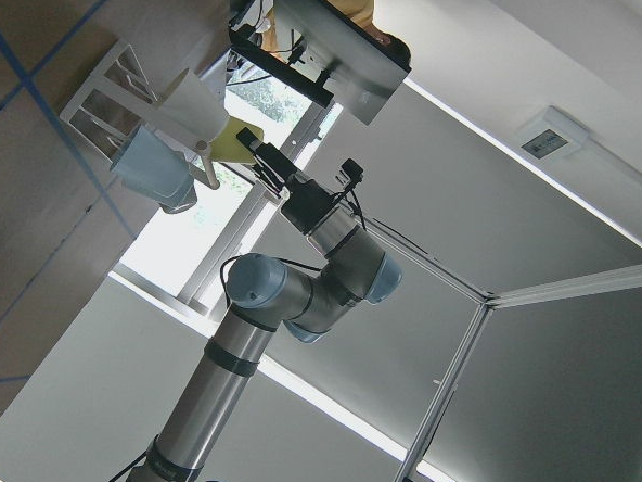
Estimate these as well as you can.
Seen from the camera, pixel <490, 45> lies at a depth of 7.6 feet.
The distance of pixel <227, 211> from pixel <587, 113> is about 6.1 feet.
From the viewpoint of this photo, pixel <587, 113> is 7.7 feet away.
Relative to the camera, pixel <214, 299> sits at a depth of 8.7 feet.
